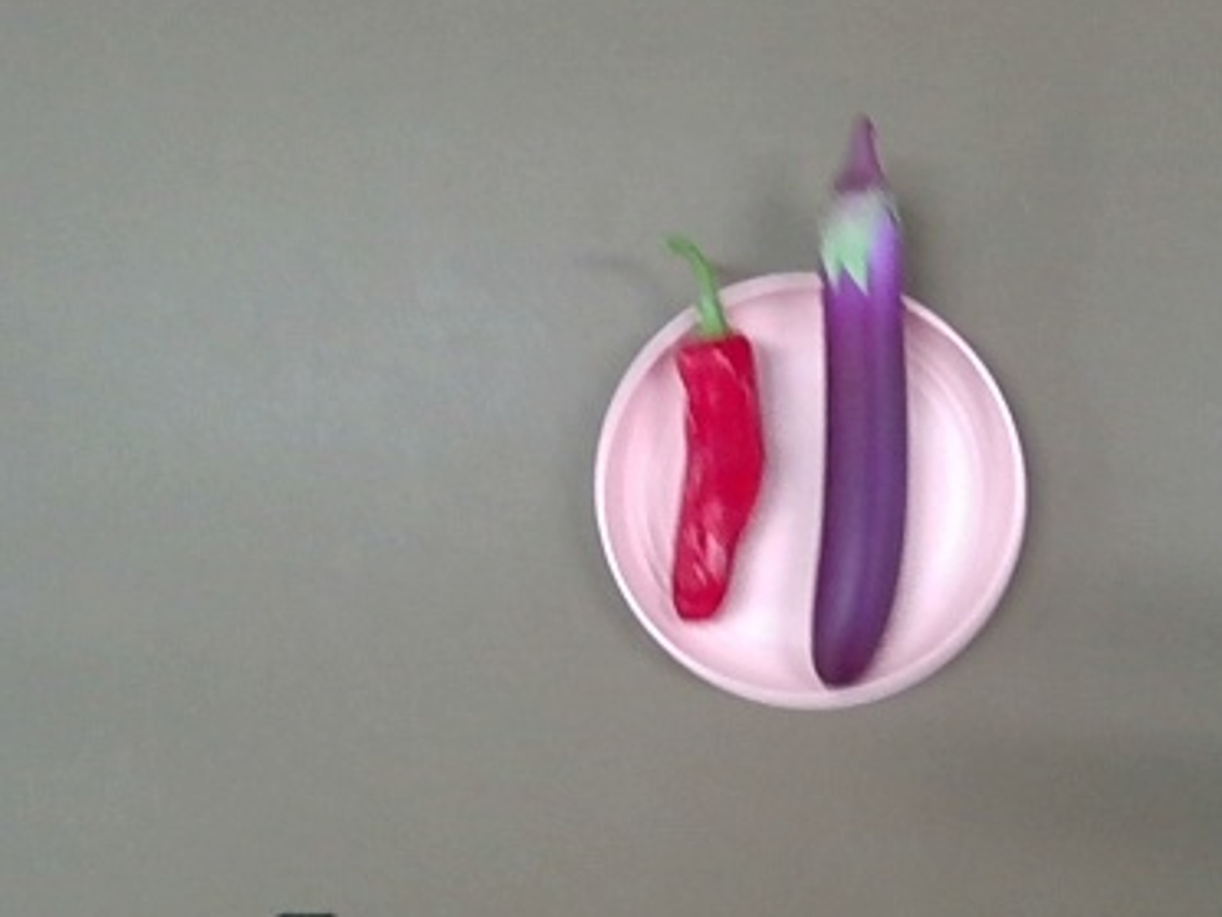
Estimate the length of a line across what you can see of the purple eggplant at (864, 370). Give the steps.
True size ≈ 24.8 cm
Opposite edges: (857, 679), (871, 127)
Apparent size = √((871 − 857)² + (679 − 127)²) = 552 px
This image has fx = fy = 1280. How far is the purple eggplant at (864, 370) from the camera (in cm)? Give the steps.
Distance = focal length × true size ÷ apparent size = 1280 × 24.8 ÷ 552 = 57.5 cm
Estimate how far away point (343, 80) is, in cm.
61.8
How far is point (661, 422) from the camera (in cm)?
60.5
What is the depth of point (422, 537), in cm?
62.3
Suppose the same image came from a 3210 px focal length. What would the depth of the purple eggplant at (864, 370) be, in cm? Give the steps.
Distance = focal length × true size ÷ apparent size = 3210 × 24.8 ÷ 552 = 144.2 cm
